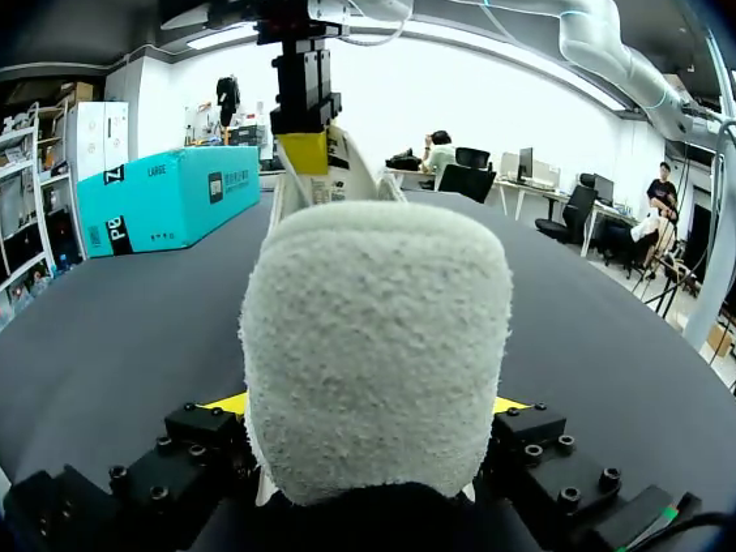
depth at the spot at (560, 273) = 13.2 in
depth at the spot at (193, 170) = 13.9 in
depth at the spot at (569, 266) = 14.3 in
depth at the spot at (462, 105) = 106.6 in
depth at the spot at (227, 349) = 6.9 in
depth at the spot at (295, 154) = 5.4 in
